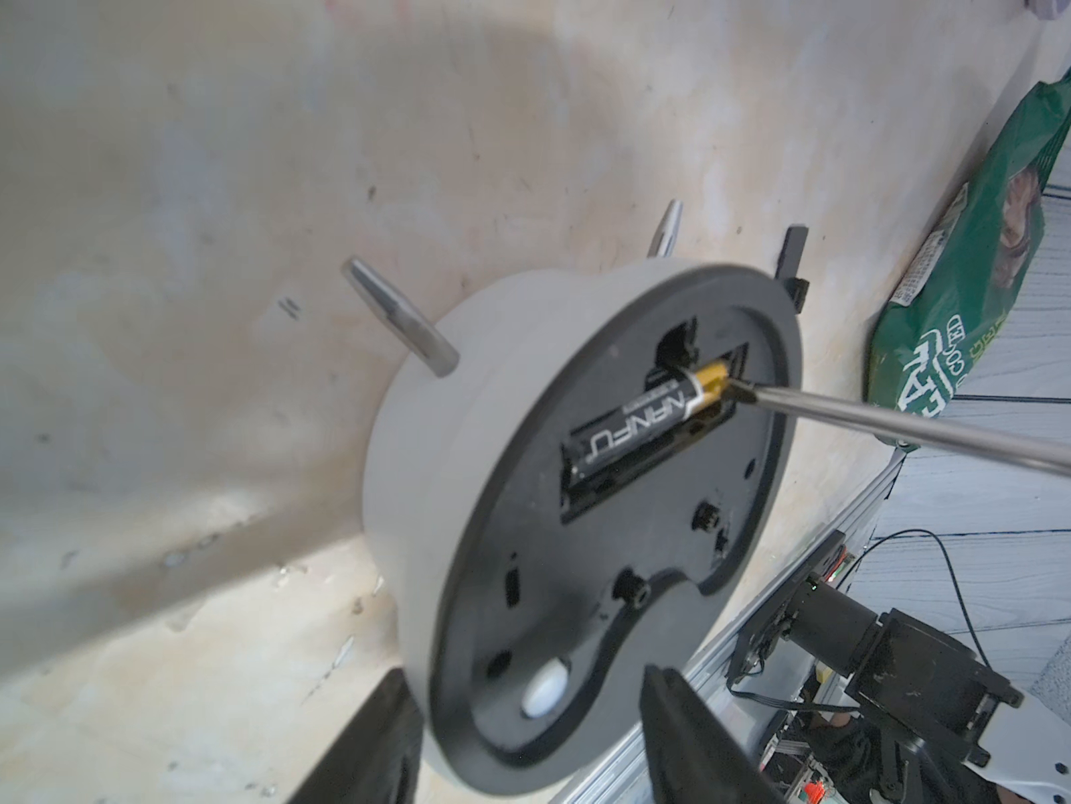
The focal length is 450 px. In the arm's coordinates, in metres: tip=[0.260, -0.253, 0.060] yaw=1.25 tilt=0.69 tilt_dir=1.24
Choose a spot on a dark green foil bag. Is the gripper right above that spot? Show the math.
Dark green foil bag: pixel (944, 313)
Where the gripper would land: (520, 679)
Offset right in the picture ≈ 0.369 m
Offset up in the picture ≈ 0.012 m
Picture right, in the arm's axes = (cos(yaw), sin(yaw)) = (cos(1.25), sin(1.25)) = (0.315, 0.949)
Picture up, in the arm's axes = (-sin(yaw), cos(yaw)) = (-0.949, 0.315)
Move = offset right * picture right + offset up * picture up = 0.369 * (0.315, 0.949) + 0.012 * (-0.949, 0.315) = (0.105, 0.354) m
Goal = tip + move = (0.260, -0.253) + (0.105, 0.354) = (0.365, 0.101) m
Length of the move = sqrt(0.105^2 + 0.354^2) = 0.369 m
Lined up (within 0.02 m)? 0.369 >= 0.02, so no
